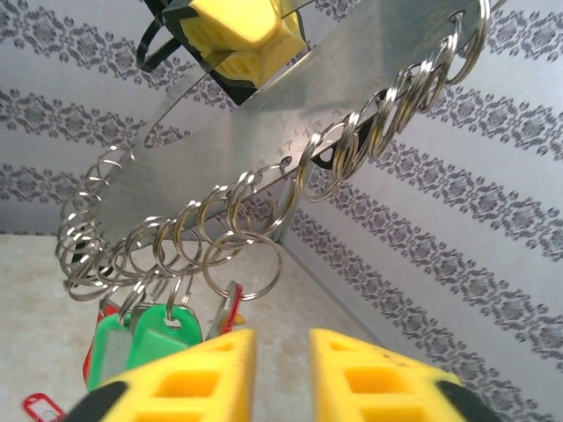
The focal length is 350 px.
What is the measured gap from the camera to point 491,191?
59.6cm

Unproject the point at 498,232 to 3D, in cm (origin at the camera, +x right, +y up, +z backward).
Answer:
(36.7, -3.0, -58.1)

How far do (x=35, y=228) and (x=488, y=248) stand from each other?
0.84 metres

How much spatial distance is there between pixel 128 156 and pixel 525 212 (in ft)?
2.00

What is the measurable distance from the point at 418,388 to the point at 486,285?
24.65 inches

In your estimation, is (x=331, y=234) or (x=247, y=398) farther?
(x=331, y=234)

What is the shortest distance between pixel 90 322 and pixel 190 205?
479 mm

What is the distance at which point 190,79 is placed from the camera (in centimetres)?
17.9

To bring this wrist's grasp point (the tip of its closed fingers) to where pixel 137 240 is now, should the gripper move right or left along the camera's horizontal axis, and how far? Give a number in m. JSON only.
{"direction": "left", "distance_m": 0.049}

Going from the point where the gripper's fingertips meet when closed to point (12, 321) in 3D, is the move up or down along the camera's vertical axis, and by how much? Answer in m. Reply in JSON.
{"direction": "down", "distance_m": 0.104}

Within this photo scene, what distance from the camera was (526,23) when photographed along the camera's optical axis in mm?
575

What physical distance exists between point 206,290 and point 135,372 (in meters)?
0.61

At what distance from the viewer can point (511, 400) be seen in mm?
542

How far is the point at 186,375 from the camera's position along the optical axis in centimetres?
7.1

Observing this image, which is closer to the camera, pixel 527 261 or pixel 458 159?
pixel 527 261

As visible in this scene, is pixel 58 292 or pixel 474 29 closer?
pixel 474 29

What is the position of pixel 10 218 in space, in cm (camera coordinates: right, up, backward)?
(-50.9, -0.7, -64.3)

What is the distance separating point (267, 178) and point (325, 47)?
54mm

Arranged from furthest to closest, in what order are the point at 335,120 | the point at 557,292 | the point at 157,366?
the point at 557,292 > the point at 335,120 > the point at 157,366

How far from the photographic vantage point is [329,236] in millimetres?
879

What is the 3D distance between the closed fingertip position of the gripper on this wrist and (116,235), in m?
0.08

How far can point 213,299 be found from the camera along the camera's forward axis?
2.097 feet

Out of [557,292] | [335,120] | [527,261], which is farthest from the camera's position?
[527,261]

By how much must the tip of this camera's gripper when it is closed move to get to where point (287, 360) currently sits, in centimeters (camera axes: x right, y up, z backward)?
(0.8, -20.2, -47.1)

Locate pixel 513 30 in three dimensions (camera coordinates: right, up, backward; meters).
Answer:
(0.399, 0.318, -0.590)

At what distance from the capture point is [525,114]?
0.57 meters

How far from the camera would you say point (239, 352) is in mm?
75
